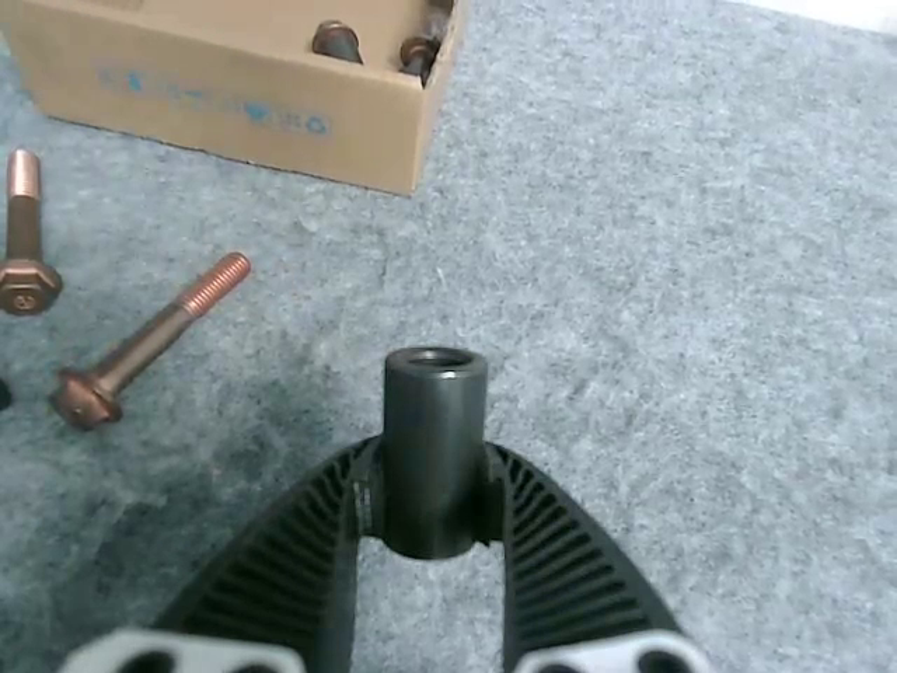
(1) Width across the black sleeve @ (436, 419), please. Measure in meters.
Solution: 0.02 m
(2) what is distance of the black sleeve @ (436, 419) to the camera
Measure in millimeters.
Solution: 110 mm
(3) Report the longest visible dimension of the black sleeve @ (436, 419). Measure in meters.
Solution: 0.04 m
